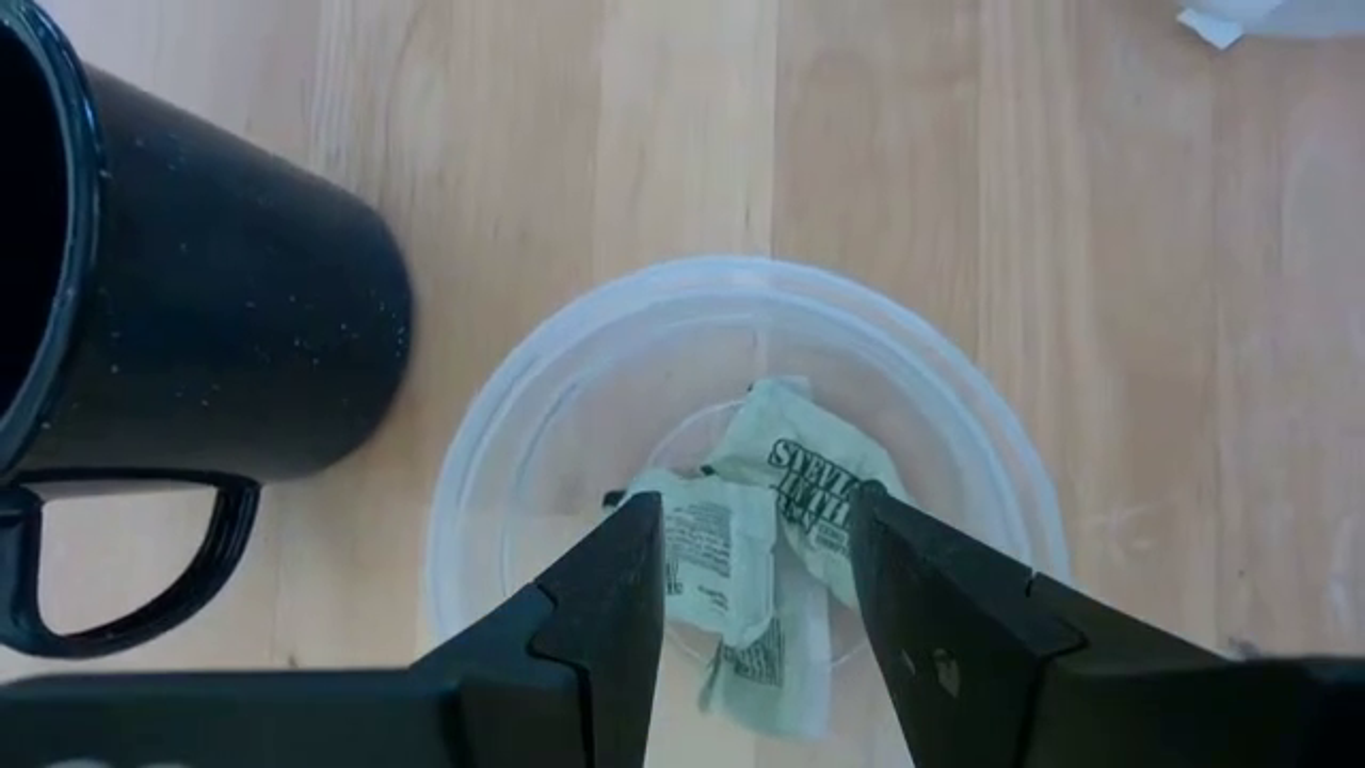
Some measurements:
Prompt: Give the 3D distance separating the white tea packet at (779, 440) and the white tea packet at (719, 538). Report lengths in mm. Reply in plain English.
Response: Close to 26 millimeters.

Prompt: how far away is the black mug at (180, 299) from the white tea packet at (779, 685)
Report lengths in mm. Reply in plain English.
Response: Close to 138 millimeters.

